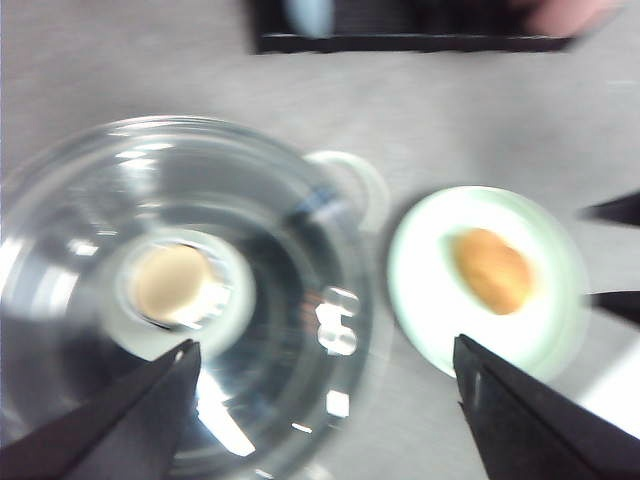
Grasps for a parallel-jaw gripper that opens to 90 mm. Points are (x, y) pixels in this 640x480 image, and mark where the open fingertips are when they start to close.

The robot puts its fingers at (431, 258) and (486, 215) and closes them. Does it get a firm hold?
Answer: No

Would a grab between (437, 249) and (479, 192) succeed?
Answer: No

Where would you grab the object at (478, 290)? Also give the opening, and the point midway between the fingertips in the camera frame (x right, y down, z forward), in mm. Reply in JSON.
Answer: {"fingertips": [[437, 259], [497, 230]], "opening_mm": 81, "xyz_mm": [140, 5, 470]}

